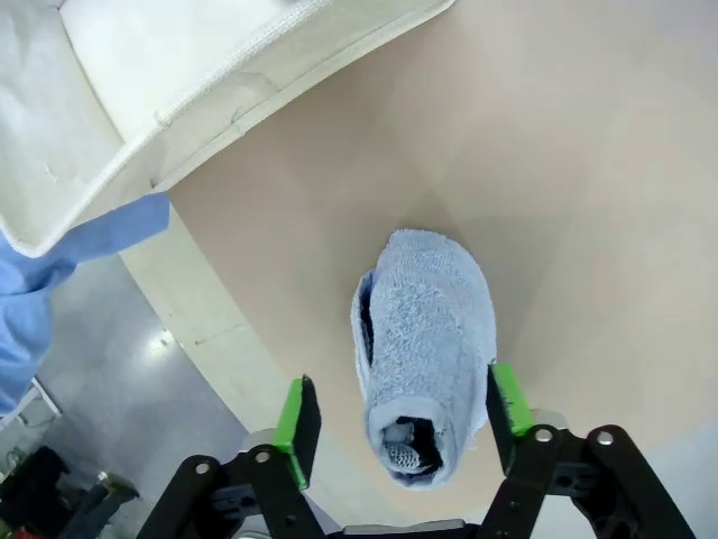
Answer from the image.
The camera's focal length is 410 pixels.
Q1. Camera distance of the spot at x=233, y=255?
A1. About 30.9 cm

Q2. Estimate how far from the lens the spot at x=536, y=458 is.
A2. About 8.5 cm

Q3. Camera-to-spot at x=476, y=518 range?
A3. About 42.1 cm

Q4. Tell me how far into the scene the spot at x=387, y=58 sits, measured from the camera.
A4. About 23.0 cm

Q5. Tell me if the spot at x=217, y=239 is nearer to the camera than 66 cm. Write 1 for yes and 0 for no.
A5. 1

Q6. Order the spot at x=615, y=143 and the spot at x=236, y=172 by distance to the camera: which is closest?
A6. The spot at x=615, y=143

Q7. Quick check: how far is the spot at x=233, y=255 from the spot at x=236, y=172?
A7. About 6.7 cm

